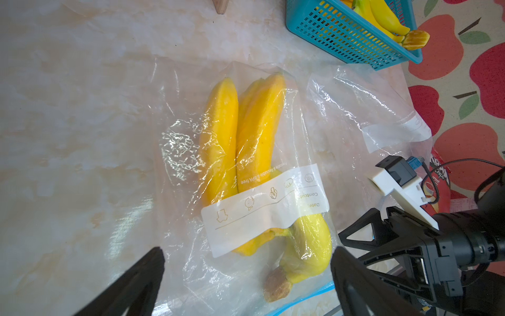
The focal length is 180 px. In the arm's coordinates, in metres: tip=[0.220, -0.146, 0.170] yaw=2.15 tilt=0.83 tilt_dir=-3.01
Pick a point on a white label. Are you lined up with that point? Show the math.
White label: at (262, 208)
Spot straight below the gripper: (198, 226)
Offset right in the picture ≈ 0.039 m
Offset up in the picture ≈ 0.022 m
Picture right, in the arm's axes = (cos(yaw), sin(yaw)) = (cos(2.15), sin(2.15)) = (-0.547, 0.837)
Picture up, in the arm's axes = (-sin(yaw), cos(yaw)) = (-0.837, -0.547)
Move = offset right × picture right + offset up × picture up = 0.039 × (-0.547, 0.837) + 0.022 × (-0.837, -0.547) = (-0.040, 0.021) m
Goal = tip + move = (0.220, -0.146) + (-0.040, 0.021) = (0.180, -0.125) m
Distance to move = √((-0.040)² + 0.021²) = 0.045 m
Lined up (within 0.02 m)? 0.045 ≥ 0.02, so no
